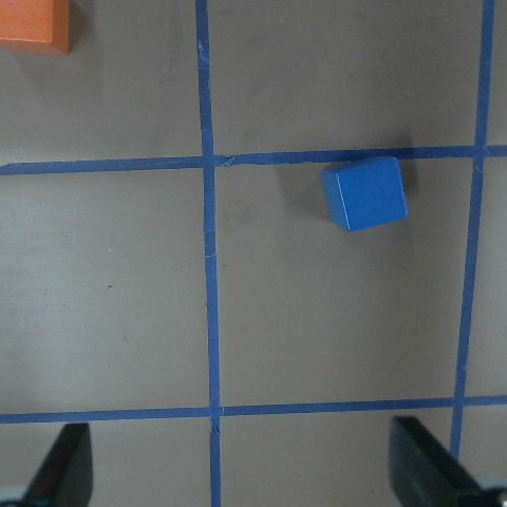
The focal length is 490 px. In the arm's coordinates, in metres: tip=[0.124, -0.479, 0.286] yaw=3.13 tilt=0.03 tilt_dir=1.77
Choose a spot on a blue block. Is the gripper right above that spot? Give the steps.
Blue block: pixel (363, 189)
Where the gripper would land: (212, 272)
Gap right in the image: about 0.118 m
Gap up in the image: about 0.072 m
Image right, in the arm's axes = (cos(yaw), sin(yaw)) = (cos(3.13), sin(3.13)) = (-1.000, 0.012)
Image up, in the arm's axes = (-sin(yaw), cos(yaw)) = (-0.012, -1.000)
Move = gap right * image right + gap up * image up = 0.118 * (-1.000, 0.012) + 0.072 * (-0.012, -1.000) = (-0.119, -0.071) m
Target = tip + move = (0.124, -0.479) + (-0.119, -0.071) = (0.005, -0.550) m
Length of the move = sqrt((-0.119)^2 + (-0.071)^2) = 0.139 m
Lined up (within 0.02 m)? 0.139 >= 0.02, so no
